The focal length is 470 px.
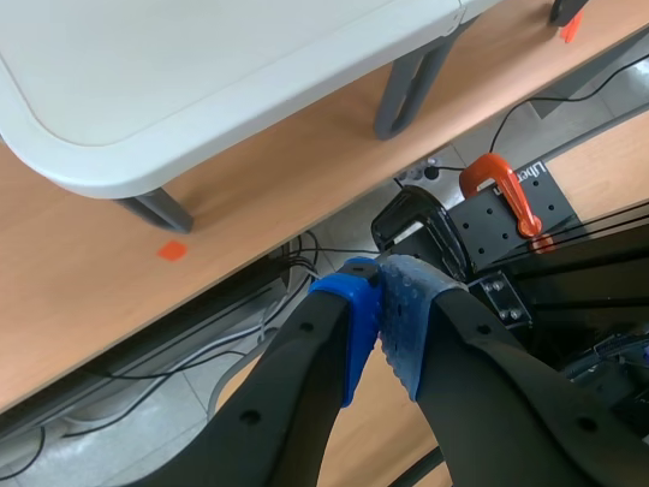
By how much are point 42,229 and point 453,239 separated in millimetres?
414

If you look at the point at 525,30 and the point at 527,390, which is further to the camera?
the point at 525,30

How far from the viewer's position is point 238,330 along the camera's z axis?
4.028ft

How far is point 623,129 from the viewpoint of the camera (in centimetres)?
52.0

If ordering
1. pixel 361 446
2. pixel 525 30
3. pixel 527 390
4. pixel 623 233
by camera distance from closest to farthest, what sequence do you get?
pixel 527 390
pixel 623 233
pixel 361 446
pixel 525 30

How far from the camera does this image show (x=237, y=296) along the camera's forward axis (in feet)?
2.130

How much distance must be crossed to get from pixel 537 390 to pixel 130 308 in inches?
18.57

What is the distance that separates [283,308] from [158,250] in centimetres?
74.5

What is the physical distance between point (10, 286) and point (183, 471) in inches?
20.23

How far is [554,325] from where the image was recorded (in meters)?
0.389

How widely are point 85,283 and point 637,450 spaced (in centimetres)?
50.9

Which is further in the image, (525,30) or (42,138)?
(525,30)

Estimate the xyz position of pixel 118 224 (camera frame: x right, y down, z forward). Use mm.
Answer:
(-212, -19, 492)

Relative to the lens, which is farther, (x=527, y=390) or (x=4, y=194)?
(x=4, y=194)

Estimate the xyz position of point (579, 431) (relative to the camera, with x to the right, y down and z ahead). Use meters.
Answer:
(0.036, 0.026, 0.063)

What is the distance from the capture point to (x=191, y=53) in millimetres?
280

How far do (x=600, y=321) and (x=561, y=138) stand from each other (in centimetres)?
117.1

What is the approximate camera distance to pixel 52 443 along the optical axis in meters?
1.273

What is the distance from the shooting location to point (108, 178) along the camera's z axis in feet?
0.880

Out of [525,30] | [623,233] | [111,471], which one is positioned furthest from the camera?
[111,471]

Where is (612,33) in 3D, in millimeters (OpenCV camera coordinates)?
(340, -249, 554)

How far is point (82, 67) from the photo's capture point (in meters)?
0.275

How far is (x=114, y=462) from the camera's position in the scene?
1276mm
